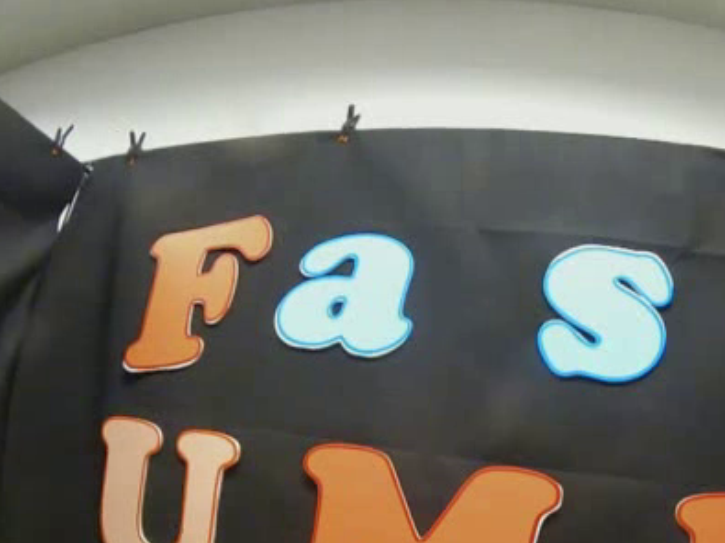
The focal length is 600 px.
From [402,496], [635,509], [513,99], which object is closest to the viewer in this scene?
[635,509]

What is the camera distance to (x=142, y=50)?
2339 mm

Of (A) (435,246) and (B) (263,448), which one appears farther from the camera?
(A) (435,246)

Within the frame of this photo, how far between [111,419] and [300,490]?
0.401m

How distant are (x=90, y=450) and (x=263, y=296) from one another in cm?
42.8

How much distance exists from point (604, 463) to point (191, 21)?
2.648 m

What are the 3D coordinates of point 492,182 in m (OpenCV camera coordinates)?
(0.218, -0.182, 1.008)

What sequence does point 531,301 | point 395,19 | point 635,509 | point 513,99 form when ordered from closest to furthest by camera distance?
1. point 635,509
2. point 531,301
3. point 513,99
4. point 395,19

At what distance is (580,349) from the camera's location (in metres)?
0.780

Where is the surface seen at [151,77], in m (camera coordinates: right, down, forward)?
(-0.862, -0.933, 2.181)

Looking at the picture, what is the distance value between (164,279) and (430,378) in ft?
1.835

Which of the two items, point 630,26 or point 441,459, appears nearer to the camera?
point 441,459

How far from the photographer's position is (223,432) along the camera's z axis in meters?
0.859

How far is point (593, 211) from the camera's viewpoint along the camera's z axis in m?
0.924

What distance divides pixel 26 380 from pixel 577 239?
1059mm

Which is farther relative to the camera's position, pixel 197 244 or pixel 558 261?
pixel 197 244

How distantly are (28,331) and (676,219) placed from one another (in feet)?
4.127

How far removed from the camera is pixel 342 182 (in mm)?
1087

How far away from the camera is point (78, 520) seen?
849 mm

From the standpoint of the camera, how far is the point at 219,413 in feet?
2.883

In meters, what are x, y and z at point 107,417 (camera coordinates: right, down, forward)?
(-0.460, 0.259, 0.950)

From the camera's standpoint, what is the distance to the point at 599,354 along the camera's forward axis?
2.523ft

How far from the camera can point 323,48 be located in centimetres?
210.1
